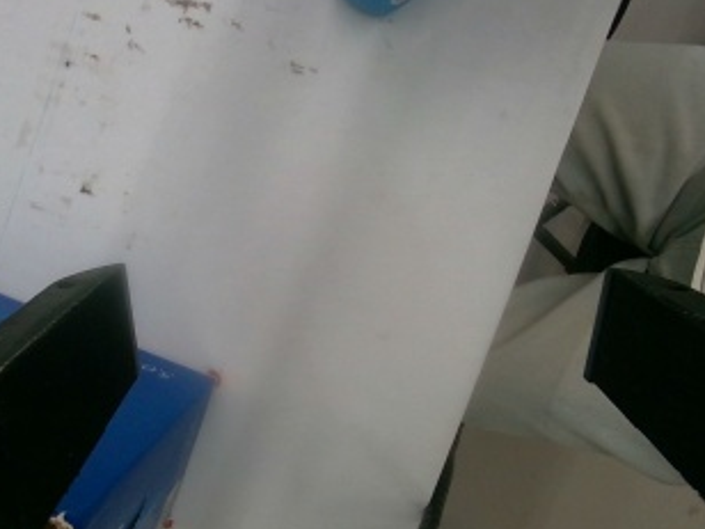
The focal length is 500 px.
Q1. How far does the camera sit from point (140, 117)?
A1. 28.6 cm

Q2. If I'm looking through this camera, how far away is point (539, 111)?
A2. 29.8 cm

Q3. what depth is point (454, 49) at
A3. 29.4 cm

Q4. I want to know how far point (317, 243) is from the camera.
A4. 29.2 cm

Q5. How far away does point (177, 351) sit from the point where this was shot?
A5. 28.9 cm

